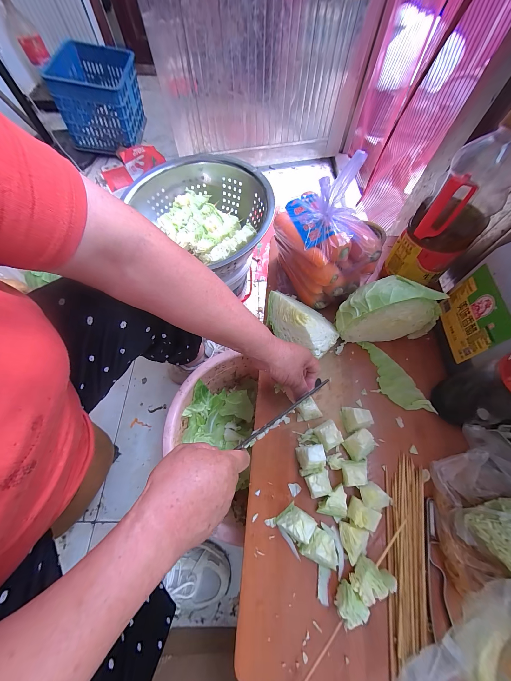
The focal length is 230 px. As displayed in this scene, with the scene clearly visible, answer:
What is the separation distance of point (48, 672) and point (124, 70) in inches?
67.07

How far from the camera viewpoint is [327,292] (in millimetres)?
441

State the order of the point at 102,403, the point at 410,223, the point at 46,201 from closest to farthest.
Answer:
the point at 46,201 → the point at 410,223 → the point at 102,403

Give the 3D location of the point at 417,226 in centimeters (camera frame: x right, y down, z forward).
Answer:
(28.4, -20.0, 40.2)

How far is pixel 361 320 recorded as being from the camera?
0.378 meters

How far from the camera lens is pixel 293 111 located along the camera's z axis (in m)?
1.020

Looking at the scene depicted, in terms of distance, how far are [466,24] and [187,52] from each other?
987 mm

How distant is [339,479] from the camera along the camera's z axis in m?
0.357

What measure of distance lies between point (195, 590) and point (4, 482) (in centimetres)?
48.9

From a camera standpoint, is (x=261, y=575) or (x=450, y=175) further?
(x=450, y=175)

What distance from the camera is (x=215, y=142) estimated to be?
0.964 m

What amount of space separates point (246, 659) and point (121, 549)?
267mm

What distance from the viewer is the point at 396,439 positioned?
377mm

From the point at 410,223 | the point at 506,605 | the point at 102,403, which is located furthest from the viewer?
the point at 102,403

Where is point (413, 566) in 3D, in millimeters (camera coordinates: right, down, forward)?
(209, 299, 304)

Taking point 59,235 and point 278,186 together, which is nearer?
point 59,235

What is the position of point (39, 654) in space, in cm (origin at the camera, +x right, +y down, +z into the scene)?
(-12.7, 18.5, 13.6)

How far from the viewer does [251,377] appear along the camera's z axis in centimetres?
65.8

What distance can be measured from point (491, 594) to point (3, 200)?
0.560 meters

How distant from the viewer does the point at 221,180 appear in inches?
23.17

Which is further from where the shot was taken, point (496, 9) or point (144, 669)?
point (496, 9)

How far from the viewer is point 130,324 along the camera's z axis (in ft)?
0.993

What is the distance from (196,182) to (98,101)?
858 mm
